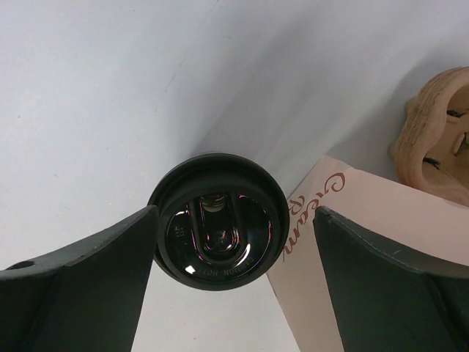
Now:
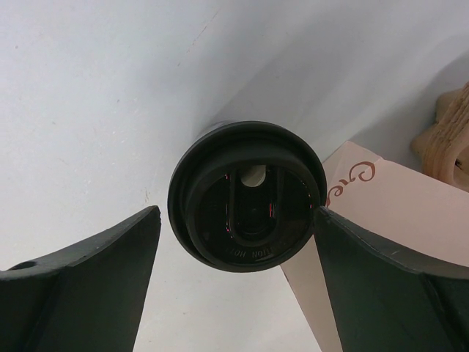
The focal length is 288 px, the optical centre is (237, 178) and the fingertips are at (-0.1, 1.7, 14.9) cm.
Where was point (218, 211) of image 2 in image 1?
[185, 235]
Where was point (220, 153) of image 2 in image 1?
[181, 187]
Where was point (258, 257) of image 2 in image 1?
[230, 274]
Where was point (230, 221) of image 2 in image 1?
[198, 246]
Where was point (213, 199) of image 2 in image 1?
[180, 227]
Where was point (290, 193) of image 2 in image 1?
[250, 214]
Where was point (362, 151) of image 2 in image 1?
[335, 163]
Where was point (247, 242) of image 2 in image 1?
[216, 261]
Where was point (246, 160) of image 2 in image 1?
[203, 189]
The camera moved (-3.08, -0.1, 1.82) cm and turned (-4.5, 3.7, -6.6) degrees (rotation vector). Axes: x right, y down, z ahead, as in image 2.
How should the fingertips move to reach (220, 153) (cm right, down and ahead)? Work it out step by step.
In image 1: (181, 187)
Lens distortion: small
Without the rotation = (181, 187) rotated by (4.5, -3.7, 6.6) degrees = (162, 157)
Shift in x = 162 − 220 = -58 px
Pixels from centre = 162 − 237 = -75 px
Depth = (focal length × move right − pixels from centre × move ahead) / shift = (288 × (-3.08) − (-75) × 1.82) / (-58) = (-887.04 − (-136.5)) / (-58) = -750.54 / (-58) = 12.9 cm
Right of the camera = (x − centre x) × depth / focal length = (220 − 237) × 12.9 / 288 = -0.8 cm
Down from the camera = (y − centre y) × depth / focal length = (153 − 178) × 12.9 / 288 = -1.1 cm
Offset = (right, down, depth) − fingertips = (-0.8, -1.1, 12.9) − (-0.1, 1.7, 14.9) = (-0.7, -2.8, -2.0) cm
Would closing now pinch that exact spot? no
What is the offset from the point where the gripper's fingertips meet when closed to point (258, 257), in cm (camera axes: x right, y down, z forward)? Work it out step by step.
In image 1: (230, 274)
Lens distortion: small
Without the rotation = (230, 274) rotated by (4.5, -3.7, 6.6) degrees = (202, 247)
Shift in x = 202 − 258 = -56 px
Pixels from centre = 202 − 237 = -35 px
Depth = (focal length × move right − pixels from centre × move ahead) / shift = (288 × (-3.08) − (-35) × 1.82) / (-56) = (-887.04 − (-63.7)) / (-56) = -823.34 / (-56) = 14.7 cm
Right of the camera = (x − centre x) × depth / focal length = (258 − 237) × 14.7 / 288 = 1.1 cm
Down from the camera = (y − centre y) × depth / focal length = (257 − 178) × 14.7 / 288 = 4.0 cm
Offset = (right, down, depth) − fingertips = (1.1, 4.0, 14.7) − (-0.1, 1.7, 14.9) = (1.2, 2.3, -0.2) cm
Would closing now pinch that exact spot? maybe
